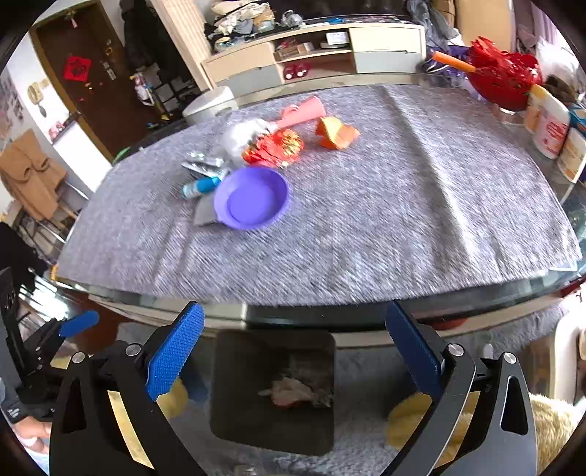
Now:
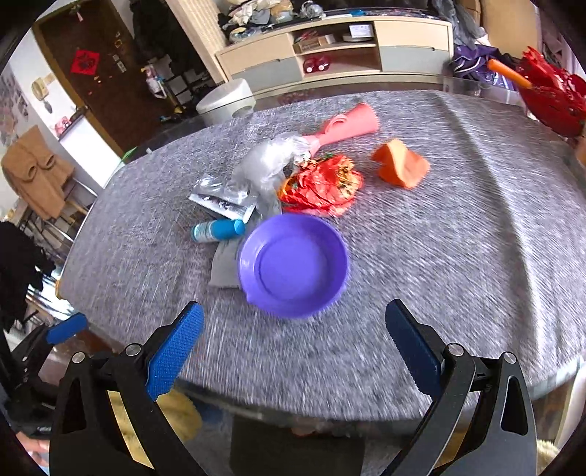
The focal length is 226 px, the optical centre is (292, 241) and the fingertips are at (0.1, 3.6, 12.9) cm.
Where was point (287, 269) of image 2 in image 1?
[247, 203]
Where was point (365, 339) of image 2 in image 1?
[302, 243]
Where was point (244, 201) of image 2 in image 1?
[221, 166]
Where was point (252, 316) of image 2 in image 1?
[221, 239]
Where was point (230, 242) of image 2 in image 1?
[210, 194]
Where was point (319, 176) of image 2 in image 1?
[270, 142]
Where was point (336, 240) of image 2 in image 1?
[282, 181]
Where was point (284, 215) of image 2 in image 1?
[246, 169]
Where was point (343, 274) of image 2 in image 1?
[284, 200]
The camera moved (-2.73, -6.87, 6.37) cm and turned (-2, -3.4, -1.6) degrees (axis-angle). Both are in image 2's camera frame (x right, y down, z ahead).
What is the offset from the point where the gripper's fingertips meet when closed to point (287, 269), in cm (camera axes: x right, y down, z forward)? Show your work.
Same point in image 1: (247, 203)
Lens distortion: small
With the camera's turn undone = (247, 203) rotated by (2, 3.4, 1.6) degrees = (262, 194)
Parallax in y = 194 - 269 = -75 px
Pixels from centre = 194 - 241 = -47 px
Depth = (focal length × move down - pixels from centre × move ahead) / parallax = (226 × (-6.87) - (-47) × 6.37) / (-75) = (-1552.62 - (-299.39)) / (-75) = -1253.23 / (-75) = 16.7 cm
Right of the camera = (x - centre x) × depth / focal length = (287 - 292) × 16.7 / 226 = -0.4 cm
Down from the camera = (y - centre y) × depth / focal length = (269 - 241) × 16.7 / 226 = 2.1 cm
Offset = (right, down, depth) - fingertips = (-0.4, 2.1, 16.7) - (0.1, 3.6, 12.9) = (-0.5, -1.5, 3.8) cm
Between the fingers? no
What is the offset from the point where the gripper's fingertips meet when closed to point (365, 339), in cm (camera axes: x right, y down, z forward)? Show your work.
Same point in image 1: (302, 243)
Lens distortion: too large to triangulate
Depth by eye ≈ 13.3 cm
Right of the camera ≈ 4.8 cm
Down from the camera ≈ 6.5 cm
Offset = (right, down, depth) - fingertips = (4.8, 6.5, 13.3) - (0.1, 3.6, 12.9) = (4.7, 2.9, 0.4) cm
Between the fingers? no
